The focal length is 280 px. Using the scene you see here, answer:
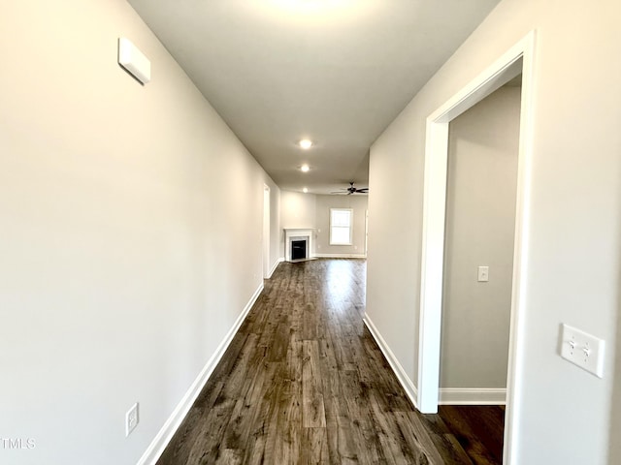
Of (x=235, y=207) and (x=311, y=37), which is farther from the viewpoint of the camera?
(x=235, y=207)

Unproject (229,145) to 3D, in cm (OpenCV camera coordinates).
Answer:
(-90, -97, 315)

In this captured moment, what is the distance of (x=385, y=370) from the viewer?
2.71m

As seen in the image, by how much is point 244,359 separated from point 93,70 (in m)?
2.61

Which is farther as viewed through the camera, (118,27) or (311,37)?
(311,37)

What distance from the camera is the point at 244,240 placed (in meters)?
4.10

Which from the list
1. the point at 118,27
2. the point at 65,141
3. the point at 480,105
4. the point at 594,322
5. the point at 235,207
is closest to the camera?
the point at 594,322

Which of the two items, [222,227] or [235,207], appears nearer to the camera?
[222,227]

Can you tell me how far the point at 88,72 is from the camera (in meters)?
1.11

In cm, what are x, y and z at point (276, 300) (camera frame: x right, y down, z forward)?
(-62, 122, 505)

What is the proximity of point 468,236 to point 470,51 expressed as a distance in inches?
48.2

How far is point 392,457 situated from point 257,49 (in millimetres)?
2570

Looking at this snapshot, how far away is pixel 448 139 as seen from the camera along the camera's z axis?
208 cm

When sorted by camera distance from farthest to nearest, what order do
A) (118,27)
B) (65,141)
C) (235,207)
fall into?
(235,207), (118,27), (65,141)

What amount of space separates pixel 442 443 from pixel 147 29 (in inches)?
118

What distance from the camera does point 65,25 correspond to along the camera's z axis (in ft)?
3.30

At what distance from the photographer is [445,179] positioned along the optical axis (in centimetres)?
200

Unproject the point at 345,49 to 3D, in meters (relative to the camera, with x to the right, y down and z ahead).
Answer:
(0.21, -1.09, 1.68)

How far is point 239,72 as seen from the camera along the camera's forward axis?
1944mm

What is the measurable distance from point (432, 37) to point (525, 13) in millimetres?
494

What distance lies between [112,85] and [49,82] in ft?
1.08

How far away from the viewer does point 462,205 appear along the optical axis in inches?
83.7

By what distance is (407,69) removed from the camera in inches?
74.5
